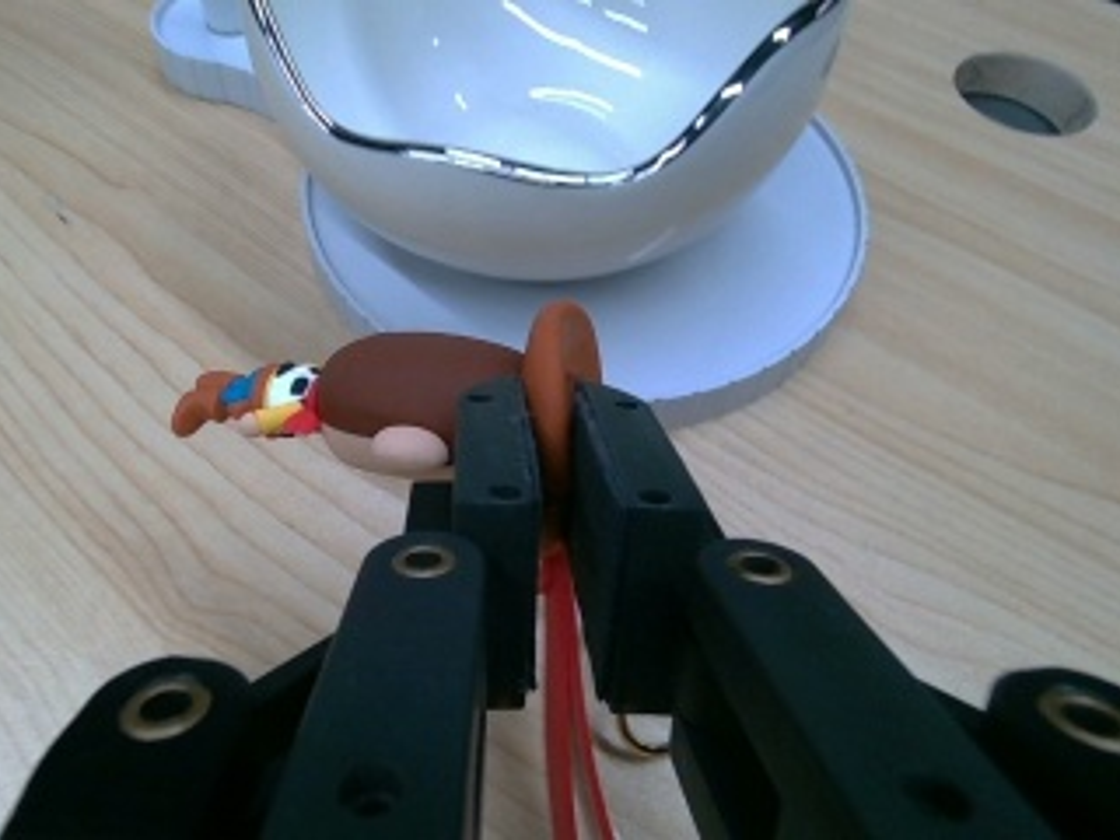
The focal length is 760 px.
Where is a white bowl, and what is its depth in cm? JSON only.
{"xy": [540, 134], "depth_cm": 22.3}
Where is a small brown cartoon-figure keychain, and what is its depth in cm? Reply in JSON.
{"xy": [376, 400], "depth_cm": 11.8}
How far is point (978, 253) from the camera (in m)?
0.235
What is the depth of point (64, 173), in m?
0.248
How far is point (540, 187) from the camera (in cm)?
14.7
